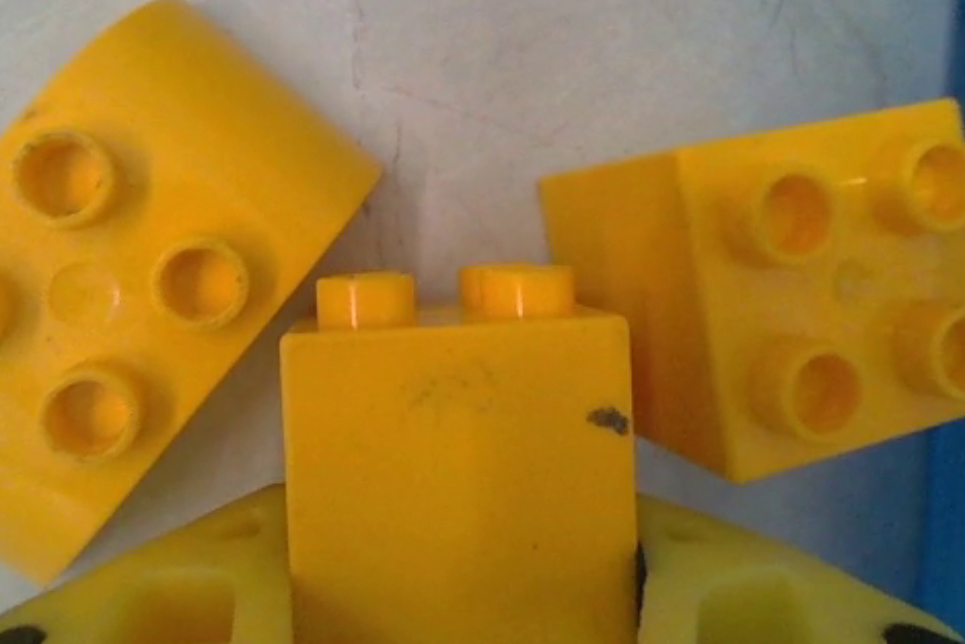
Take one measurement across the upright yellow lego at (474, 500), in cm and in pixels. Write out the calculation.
Real span ≈ 3.0 cm
Opposite edges: (288, 509), (634, 494)
Apparent span = √((634 − 288)² + (509 − 494)²) = 346 px
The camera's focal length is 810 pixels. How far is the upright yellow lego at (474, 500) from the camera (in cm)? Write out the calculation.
Depth = focal length × real span ÷ apparent span = 810 × 3.0 ÷ 346 = 7.0 cm
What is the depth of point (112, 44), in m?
0.082
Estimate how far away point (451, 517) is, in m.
0.069
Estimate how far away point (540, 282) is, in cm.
7.6
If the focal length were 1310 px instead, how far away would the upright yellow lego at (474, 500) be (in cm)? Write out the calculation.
Depth = focal length × real span ÷ apparent span = 1310 × 3.0 ÷ 346 = 11.4 cm
